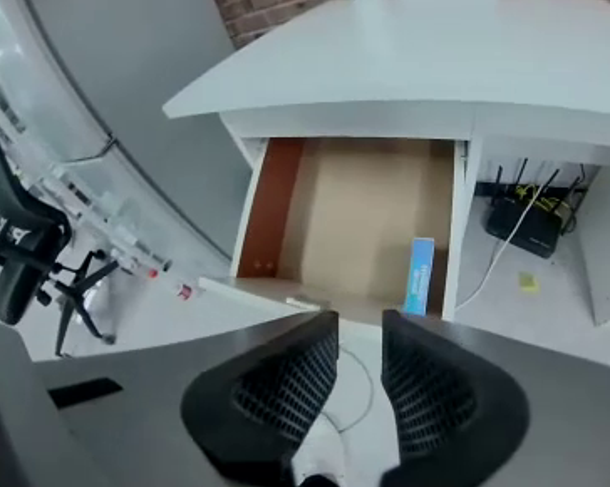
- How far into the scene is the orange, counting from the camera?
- This photo doesn't show any orange.
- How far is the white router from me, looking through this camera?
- The camera can't see the white router from here.
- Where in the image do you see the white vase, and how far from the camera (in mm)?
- I don't see a white vase.
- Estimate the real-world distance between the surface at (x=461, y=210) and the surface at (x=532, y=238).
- Estimated: 798mm.
